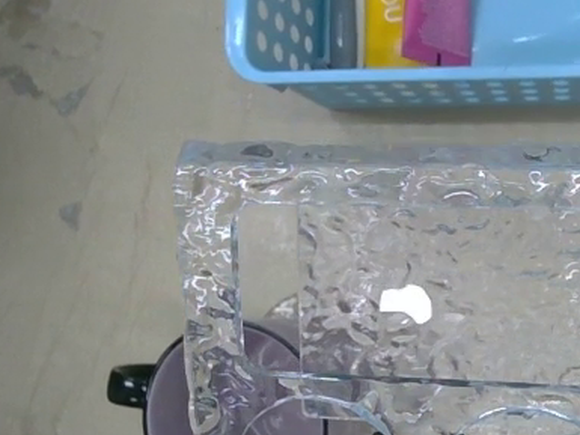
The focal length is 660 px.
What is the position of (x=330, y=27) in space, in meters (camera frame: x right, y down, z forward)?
(0.024, -0.103, 0.370)

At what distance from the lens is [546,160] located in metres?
0.119

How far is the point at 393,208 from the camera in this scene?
127 mm

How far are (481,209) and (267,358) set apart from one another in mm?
54

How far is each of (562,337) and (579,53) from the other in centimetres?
25.3

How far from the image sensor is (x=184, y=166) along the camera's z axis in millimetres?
138

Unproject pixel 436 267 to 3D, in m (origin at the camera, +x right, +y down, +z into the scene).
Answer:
(0.028, 0.010, 0.125)

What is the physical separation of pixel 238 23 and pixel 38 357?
0.862 ft

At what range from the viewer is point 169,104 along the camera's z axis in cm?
42.6

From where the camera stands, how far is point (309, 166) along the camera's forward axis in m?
0.131

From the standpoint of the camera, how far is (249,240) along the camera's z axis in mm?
136

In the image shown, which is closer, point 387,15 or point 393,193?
point 393,193

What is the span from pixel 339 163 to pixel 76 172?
35.0 centimetres

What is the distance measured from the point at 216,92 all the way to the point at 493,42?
16.6 cm

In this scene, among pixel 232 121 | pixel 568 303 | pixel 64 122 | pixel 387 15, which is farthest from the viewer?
pixel 64 122

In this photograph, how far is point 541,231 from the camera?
118 millimetres

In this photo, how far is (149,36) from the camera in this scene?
0.436 meters

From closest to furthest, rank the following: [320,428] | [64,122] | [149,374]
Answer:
[320,428], [149,374], [64,122]

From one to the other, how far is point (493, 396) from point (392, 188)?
0.046 metres

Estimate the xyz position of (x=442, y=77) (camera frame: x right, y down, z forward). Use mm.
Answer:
(64, -59, 274)

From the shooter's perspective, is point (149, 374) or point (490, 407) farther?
point (149, 374)

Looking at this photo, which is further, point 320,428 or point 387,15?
point 387,15

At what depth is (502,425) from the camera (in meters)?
0.123
